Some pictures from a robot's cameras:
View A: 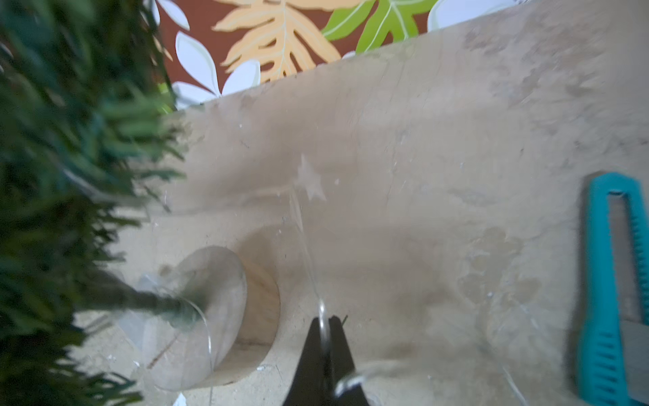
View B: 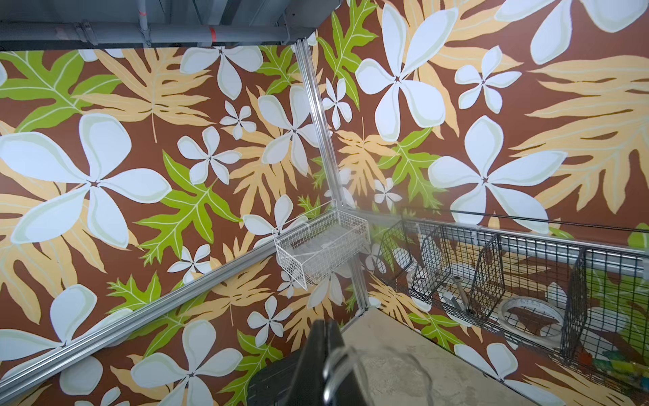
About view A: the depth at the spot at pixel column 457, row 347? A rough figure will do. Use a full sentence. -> The picture puts the spot at pixel column 457, row 347 at a depth of 0.15 m.
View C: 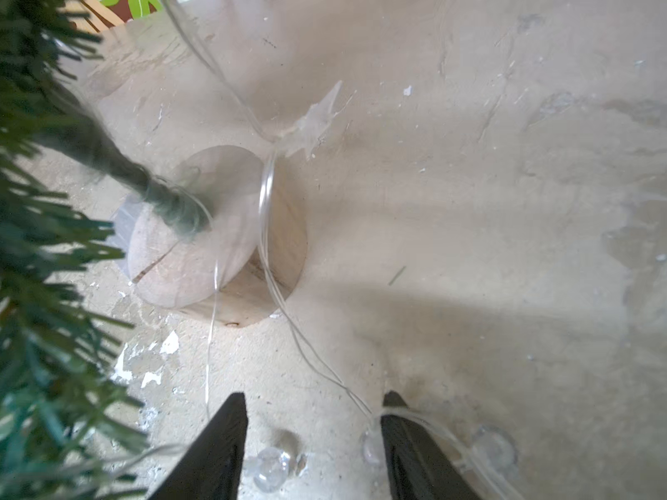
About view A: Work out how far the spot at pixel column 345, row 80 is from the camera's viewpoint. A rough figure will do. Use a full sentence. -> The camera is separated from the spot at pixel column 345, row 80 by 0.34 m.
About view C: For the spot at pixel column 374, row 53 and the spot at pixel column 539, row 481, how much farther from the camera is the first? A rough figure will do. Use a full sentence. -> From the viewpoint, the spot at pixel column 374, row 53 is farther than the spot at pixel column 539, row 481 by approximately 0.12 m.
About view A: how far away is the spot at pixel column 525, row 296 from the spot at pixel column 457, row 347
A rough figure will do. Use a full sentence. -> Measured in 3D, the distance from the spot at pixel column 457, row 347 to the spot at pixel column 525, row 296 is 0.06 m.
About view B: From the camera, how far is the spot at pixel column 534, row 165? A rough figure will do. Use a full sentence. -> Looking through the camera, the spot at pixel column 534, row 165 is about 0.38 m away.
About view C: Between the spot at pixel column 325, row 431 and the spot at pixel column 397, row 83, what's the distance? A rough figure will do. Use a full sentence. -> The spot at pixel column 325, row 431 and the spot at pixel column 397, row 83 sit about 0.22 m from each other.
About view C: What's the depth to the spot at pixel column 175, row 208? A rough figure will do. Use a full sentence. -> The picture puts the spot at pixel column 175, row 208 at a depth of 0.13 m.
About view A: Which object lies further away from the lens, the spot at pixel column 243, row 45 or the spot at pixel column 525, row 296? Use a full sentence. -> Of the spot at pixel column 243, row 45 and the spot at pixel column 525, row 296, the more distant from the viewpoint is the spot at pixel column 243, row 45.
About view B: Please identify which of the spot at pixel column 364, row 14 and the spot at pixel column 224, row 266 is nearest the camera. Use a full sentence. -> Of the two, the spot at pixel column 364, row 14 and the spot at pixel column 224, row 266, the one nearest the camera is the spot at pixel column 364, row 14.
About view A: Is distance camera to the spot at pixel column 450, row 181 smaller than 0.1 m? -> No
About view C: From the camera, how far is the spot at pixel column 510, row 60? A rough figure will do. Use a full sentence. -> Seen from the camera, the spot at pixel column 510, row 60 lies at a depth of 0.19 m.
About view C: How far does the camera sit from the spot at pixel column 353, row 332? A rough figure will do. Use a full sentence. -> The distance between the camera and the spot at pixel column 353, row 332 comes out to 0.15 m.
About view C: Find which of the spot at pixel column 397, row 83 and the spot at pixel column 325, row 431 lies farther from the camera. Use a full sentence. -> When the spot at pixel column 397, row 83 and the spot at pixel column 325, row 431 are compared by camera distance, the farther is the spot at pixel column 397, row 83.
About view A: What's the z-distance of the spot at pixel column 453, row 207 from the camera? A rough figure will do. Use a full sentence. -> From where the picture was taken, the spot at pixel column 453, row 207 is about 0.20 m away.
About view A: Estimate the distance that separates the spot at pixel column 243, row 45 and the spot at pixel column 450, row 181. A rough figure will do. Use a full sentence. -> The Euclidean distance from the spot at pixel column 243, row 45 to the spot at pixel column 450, row 181 measures 0.38 m.
